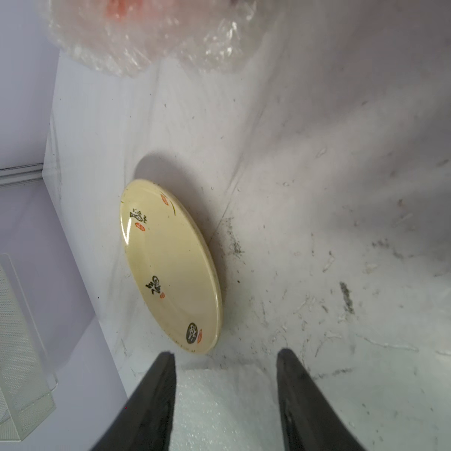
In order to align with the cream plate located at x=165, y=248, should the arm translate left or right?
(A) left
(B) right
A
How far ahead of the fingertips, in the direction they point, is the cream plate?
(A) 7.4 cm
(B) 31.4 cm
(C) 15.2 cm
(D) 3.6 cm
C
